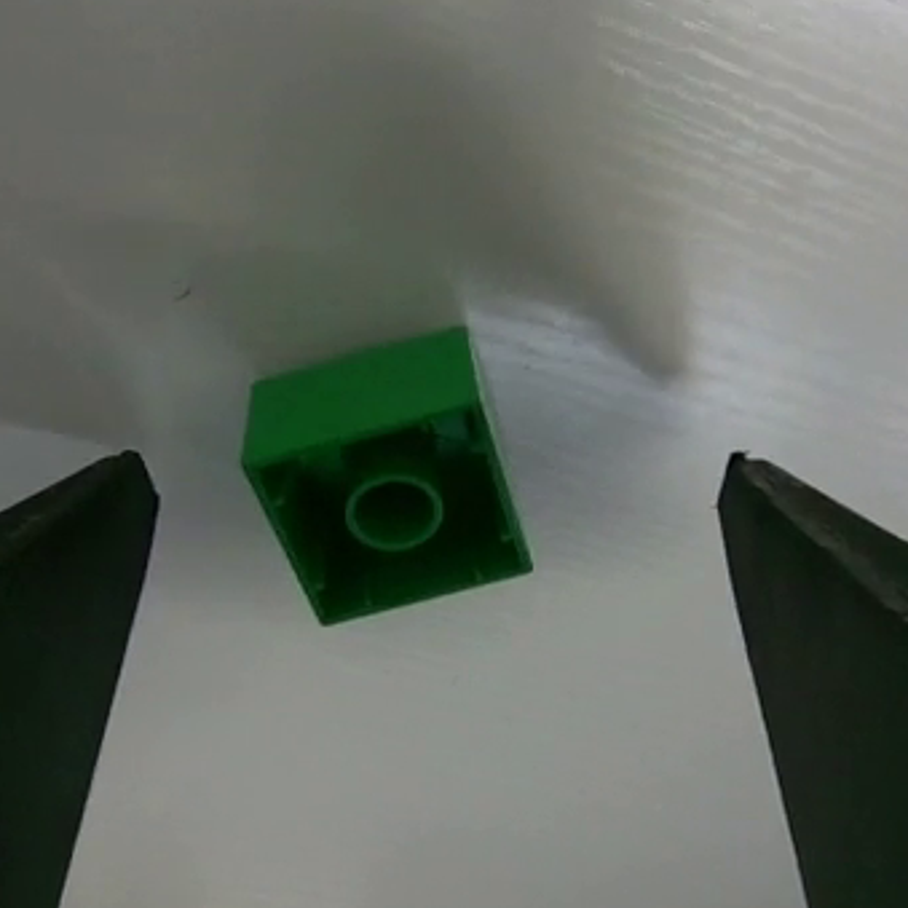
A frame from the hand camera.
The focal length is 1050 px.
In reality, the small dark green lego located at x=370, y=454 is 1.2 in wide.
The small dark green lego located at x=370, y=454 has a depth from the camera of 5.5 in.
